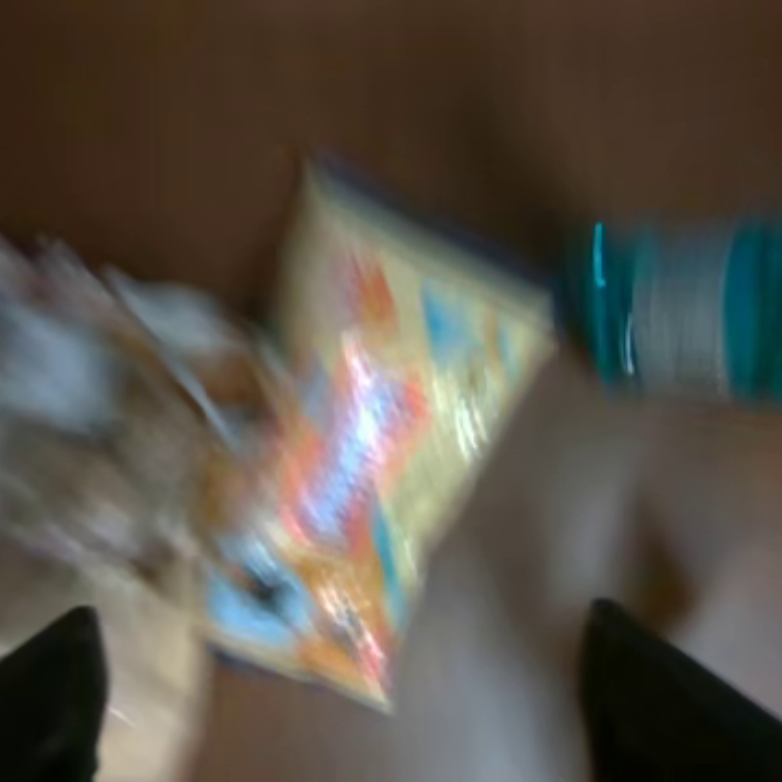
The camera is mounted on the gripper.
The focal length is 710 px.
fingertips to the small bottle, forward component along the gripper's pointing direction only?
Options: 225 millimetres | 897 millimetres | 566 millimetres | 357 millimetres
225 millimetres
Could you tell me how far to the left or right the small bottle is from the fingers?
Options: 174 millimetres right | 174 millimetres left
174 millimetres right
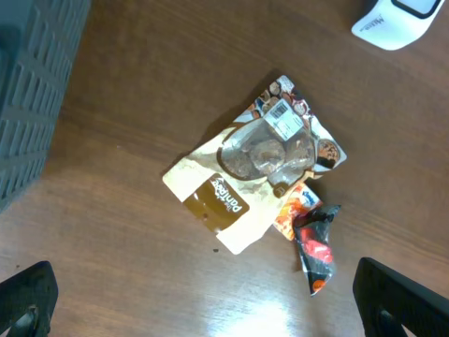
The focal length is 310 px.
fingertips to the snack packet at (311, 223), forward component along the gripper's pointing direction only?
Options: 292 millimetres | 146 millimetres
292 millimetres
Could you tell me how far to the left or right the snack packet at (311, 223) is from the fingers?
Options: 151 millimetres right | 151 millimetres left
151 millimetres right
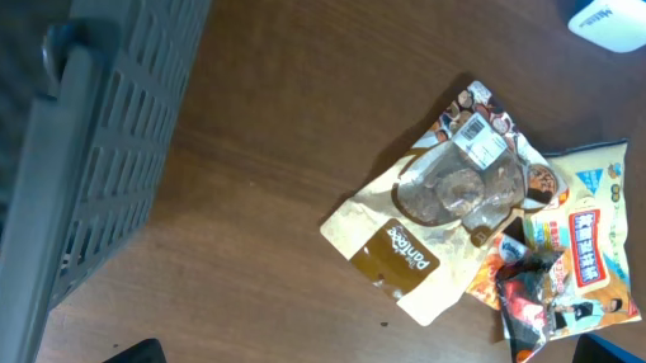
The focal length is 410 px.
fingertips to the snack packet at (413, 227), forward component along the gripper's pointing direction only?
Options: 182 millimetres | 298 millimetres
298 millimetres
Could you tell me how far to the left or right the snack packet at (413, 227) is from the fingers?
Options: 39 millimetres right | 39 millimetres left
39 millimetres right
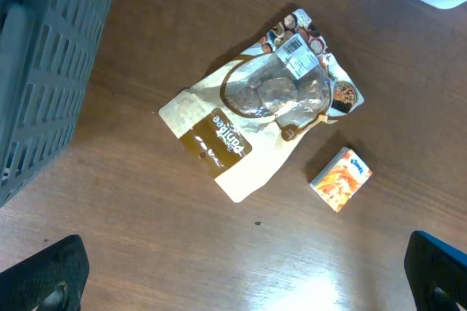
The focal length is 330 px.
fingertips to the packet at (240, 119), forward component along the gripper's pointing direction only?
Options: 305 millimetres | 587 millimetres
305 millimetres
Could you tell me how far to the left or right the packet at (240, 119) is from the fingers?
12 millimetres left
